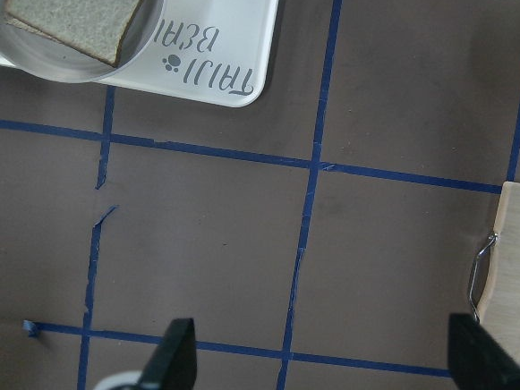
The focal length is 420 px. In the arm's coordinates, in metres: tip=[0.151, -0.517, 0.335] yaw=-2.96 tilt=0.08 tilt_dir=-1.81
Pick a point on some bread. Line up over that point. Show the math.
Bread: pixel (76, 3)
Spot straight below the gripper: (289, 214)
Offset right in the picture ≈ -0.215 m
Offset up in the picture ≈ 0.233 m
Picture right, in the arm's axes = (cos(yaw), sin(yaw)) = (cos(-2.96), sin(-2.96)) = (-0.984, -0.181)
Picture up, in the arm's axes = (-sin(yaw), cos(yaw)) = (0.181, -0.984)
Move = offset right × picture right + offset up × picture up = -0.215 × (-0.984, -0.181) + 0.233 × (0.181, -0.984) = (0.254, -0.190) m
Goal = tip + move = (0.151, -0.517) + (0.254, -0.190) = (0.405, -0.707) m
Distance to move = √(0.254² + (-0.190)²) = 0.317 m
Lined up before the move (within 0.02 m)? 0.317 ≥ 0.02, so no
